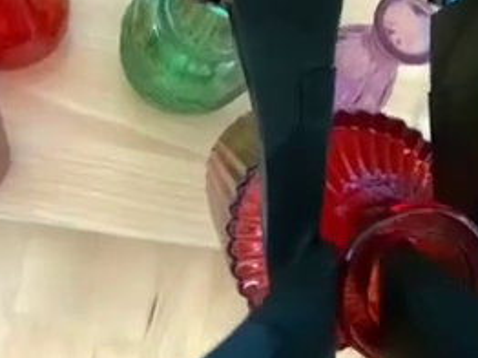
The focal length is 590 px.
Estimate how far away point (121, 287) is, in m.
0.455
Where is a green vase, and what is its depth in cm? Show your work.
Location: (179, 63)
Endpoints: (132, 3), (230, 101)
Apparent size = sqrt((230 - 132)**2 + (101 - 3)**2) = 139 px
Actual size ~ 6.7 cm
Depth = focal length * actual size / apparent size = 590 * 6.7 / 139 = 28.4 cm
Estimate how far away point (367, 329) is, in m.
0.099
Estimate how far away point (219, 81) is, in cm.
28.6
